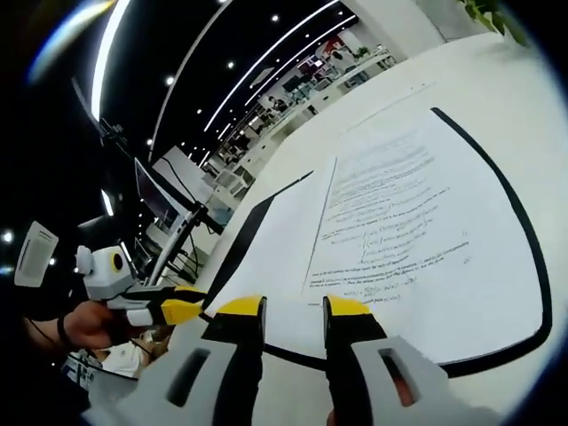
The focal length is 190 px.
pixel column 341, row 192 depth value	23.2 centimeters
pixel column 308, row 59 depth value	359.3 centimeters
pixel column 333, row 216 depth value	21.0 centimeters
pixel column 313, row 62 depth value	361.8 centimeters
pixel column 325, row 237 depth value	19.6 centimeters
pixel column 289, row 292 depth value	17.8 centimeters
